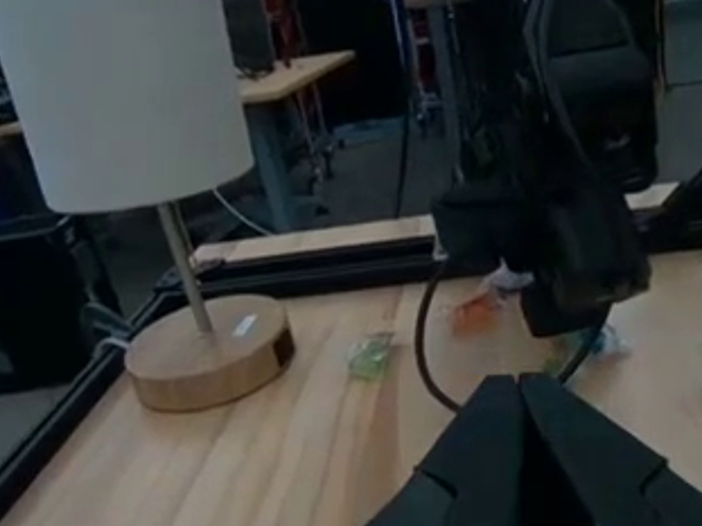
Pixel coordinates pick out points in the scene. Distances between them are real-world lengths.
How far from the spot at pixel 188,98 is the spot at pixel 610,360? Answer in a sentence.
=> I get 0.354 metres.
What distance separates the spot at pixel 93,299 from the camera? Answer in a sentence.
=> The camera is 2.460 metres from the spot at pixel 93,299.
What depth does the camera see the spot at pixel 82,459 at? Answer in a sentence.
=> It's about 0.565 metres away.
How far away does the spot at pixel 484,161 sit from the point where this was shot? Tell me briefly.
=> About 0.565 metres.
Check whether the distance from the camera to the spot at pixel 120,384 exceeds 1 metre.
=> No.
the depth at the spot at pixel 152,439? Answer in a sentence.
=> It's 0.566 metres away.
